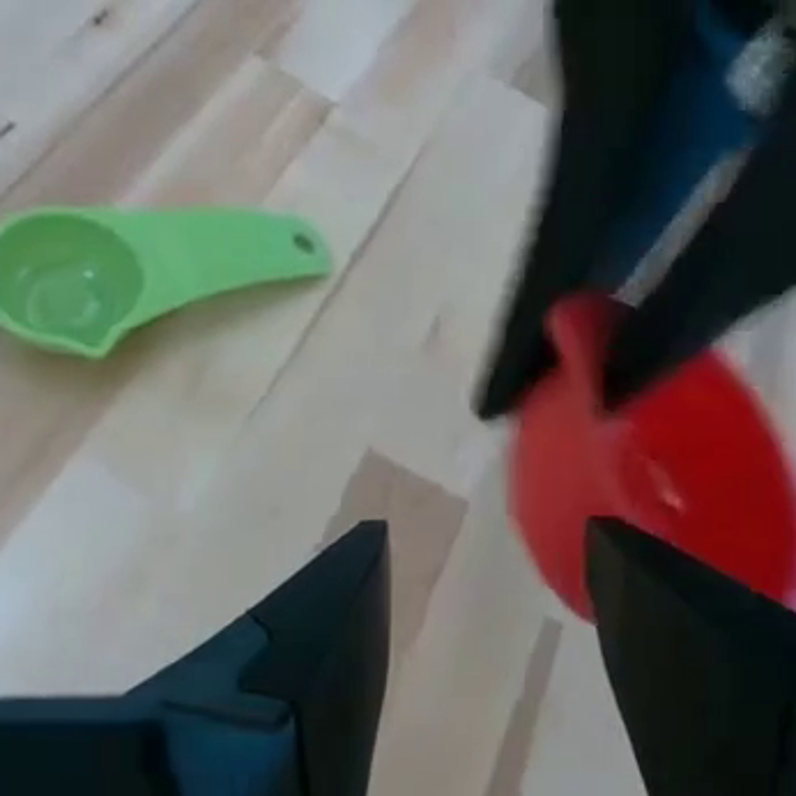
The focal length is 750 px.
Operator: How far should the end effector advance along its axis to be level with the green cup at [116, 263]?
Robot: 6.9 in
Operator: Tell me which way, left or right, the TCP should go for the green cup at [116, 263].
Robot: left
